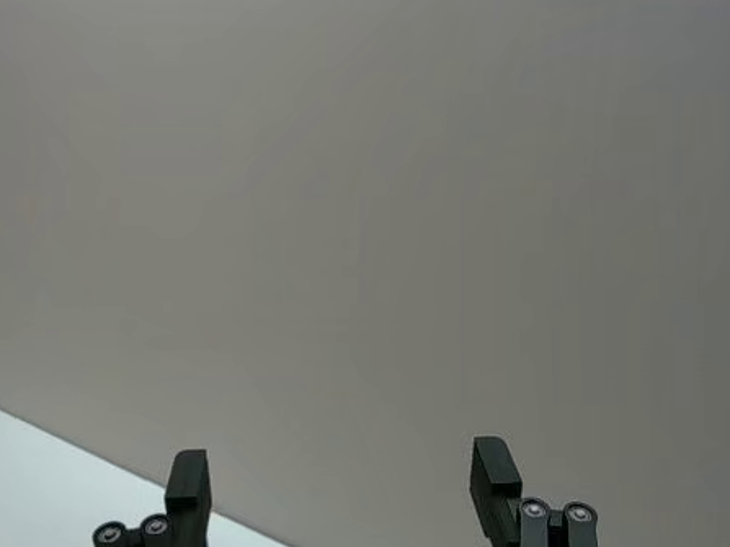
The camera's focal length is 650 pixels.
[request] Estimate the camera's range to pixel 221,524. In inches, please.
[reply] Roughly 18.7 in from the viewpoint.
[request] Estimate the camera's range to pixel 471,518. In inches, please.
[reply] Roughly 15.6 in from the viewpoint.
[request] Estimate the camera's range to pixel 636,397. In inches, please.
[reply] Roughly 13.5 in from the viewpoint.
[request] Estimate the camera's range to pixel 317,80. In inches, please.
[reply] Roughly 16.4 in from the viewpoint.
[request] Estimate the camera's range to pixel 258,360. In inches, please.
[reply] Roughly 18.4 in from the viewpoint.
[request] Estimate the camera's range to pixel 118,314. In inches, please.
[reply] Roughly 21.1 in from the viewpoint.
